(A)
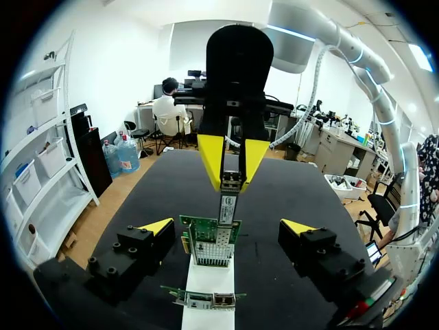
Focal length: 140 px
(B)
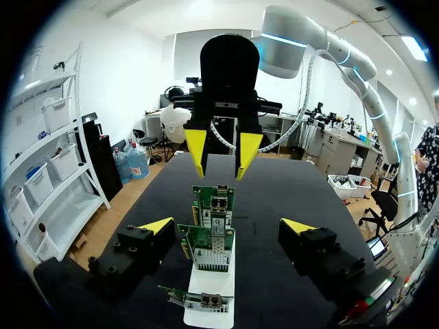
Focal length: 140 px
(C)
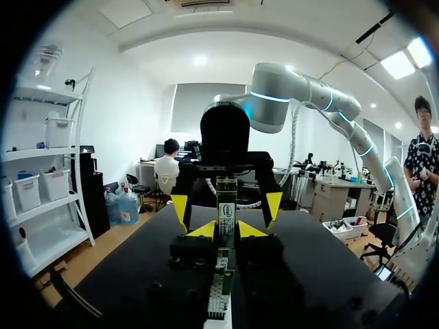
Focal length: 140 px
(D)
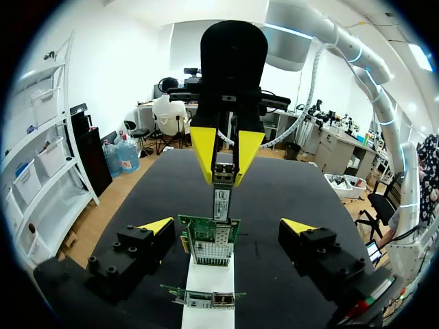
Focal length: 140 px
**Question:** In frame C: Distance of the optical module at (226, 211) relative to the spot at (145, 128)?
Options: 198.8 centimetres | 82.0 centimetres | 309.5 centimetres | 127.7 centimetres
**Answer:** 309.5 centimetres

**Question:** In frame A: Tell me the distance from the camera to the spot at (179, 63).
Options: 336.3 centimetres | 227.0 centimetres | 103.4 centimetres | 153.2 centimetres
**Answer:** 227.0 centimetres

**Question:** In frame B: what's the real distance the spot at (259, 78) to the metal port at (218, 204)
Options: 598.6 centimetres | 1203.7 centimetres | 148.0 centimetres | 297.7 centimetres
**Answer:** 297.7 centimetres

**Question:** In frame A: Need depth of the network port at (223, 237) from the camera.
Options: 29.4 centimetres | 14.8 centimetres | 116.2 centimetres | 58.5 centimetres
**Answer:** 14.8 centimetres

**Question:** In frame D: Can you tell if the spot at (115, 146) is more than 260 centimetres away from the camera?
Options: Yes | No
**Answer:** No

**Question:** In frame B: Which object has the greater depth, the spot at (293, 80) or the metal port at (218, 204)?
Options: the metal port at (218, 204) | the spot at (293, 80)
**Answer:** the spot at (293, 80)

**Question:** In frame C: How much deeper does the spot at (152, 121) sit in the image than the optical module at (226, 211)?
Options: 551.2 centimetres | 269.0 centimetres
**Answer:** 269.0 centimetres

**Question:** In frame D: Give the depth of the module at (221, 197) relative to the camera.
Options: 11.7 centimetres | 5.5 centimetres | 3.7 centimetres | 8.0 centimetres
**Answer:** 11.7 centimetres

